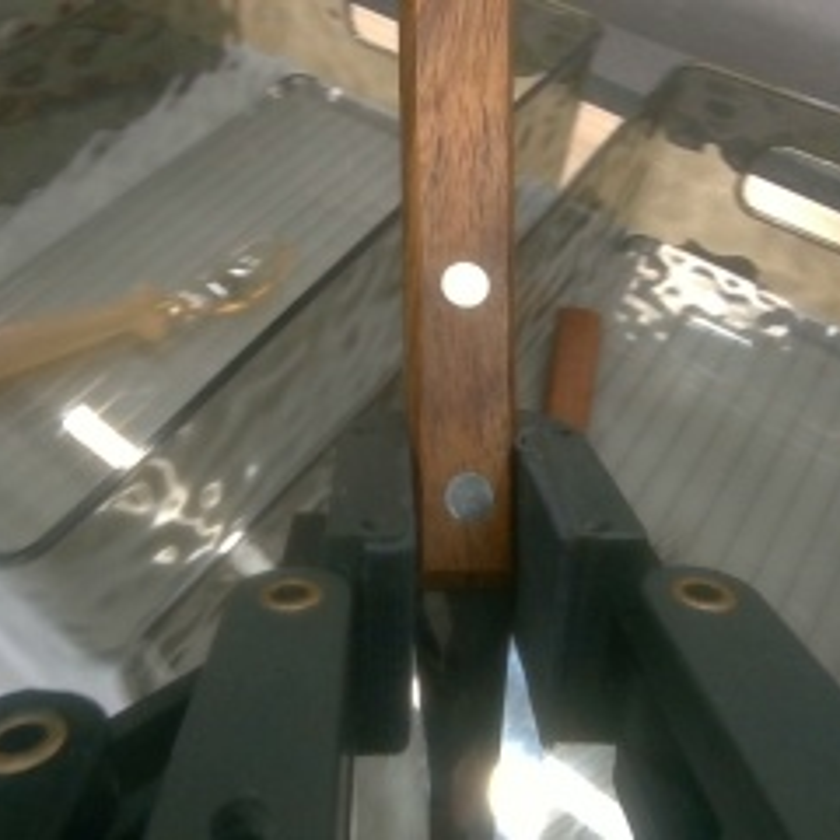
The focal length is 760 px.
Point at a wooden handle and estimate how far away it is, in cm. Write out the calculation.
Location: (446, 334)
Edge pixels: (408, 294), (509, 292)
Apparent span = sqrt((509 - 408)**2 + (294 - 292)**2) = 101 px
Actual span ~ 1.1 cm
Distance = focal length * actual span / apparent span = 760 * 1.1 / 101 = 8.3 cm
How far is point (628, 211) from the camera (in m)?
0.295
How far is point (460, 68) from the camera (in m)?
0.084
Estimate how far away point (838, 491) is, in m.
0.247
